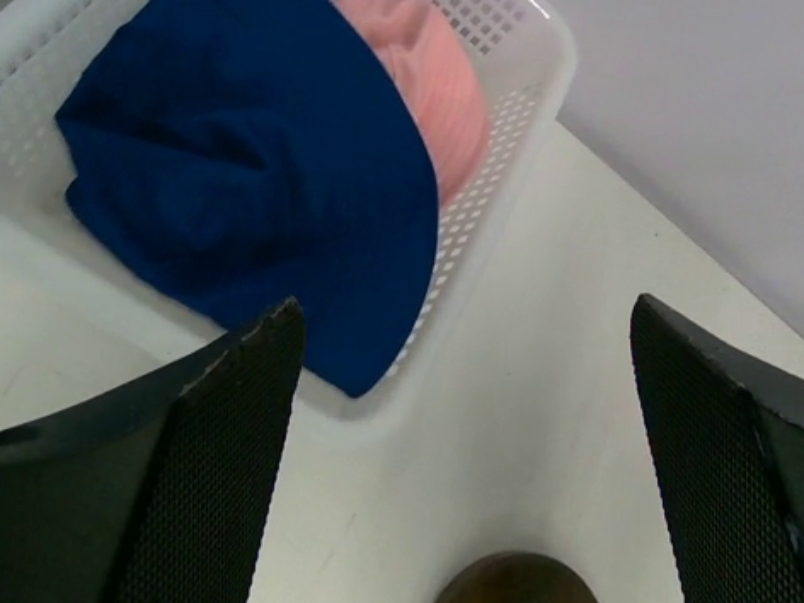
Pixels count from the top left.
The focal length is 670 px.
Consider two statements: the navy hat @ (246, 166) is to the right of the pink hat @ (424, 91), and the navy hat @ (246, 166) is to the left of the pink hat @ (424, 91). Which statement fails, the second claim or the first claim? the first claim
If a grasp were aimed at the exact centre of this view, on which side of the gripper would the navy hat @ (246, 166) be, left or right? left
